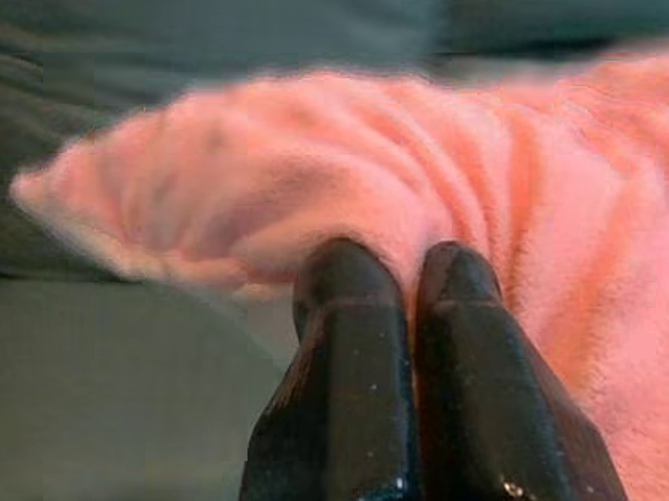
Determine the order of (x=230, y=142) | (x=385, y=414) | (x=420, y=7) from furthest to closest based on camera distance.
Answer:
1. (x=420, y=7)
2. (x=230, y=142)
3. (x=385, y=414)

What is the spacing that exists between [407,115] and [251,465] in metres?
0.081

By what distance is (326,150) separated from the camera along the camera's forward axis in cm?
11.5

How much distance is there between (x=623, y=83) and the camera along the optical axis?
0.504ft

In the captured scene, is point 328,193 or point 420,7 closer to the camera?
point 328,193

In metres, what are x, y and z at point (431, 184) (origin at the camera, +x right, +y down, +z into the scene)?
(0.018, -0.012, 0.115)

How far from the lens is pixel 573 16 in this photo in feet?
2.760

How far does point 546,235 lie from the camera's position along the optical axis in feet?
0.367

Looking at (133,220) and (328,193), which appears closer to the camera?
(328,193)

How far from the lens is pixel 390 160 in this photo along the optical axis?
0.376 ft

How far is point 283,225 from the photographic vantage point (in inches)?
4.48

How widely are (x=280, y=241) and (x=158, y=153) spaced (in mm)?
56

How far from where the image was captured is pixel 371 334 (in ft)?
0.230

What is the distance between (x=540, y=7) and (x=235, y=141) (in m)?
0.804

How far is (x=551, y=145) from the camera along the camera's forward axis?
0.128 m

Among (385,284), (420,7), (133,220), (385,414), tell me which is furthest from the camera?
(420,7)

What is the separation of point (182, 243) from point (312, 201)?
4.2 cm

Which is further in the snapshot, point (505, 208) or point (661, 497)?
point (505, 208)

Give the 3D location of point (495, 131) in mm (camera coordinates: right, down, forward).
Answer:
(33, -24, 129)

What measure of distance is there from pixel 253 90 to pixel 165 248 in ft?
0.137

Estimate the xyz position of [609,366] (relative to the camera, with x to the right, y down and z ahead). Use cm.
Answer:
(4.0, 1.7, 9.3)

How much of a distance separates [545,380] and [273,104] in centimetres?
9.0

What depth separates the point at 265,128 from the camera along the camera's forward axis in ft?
0.425
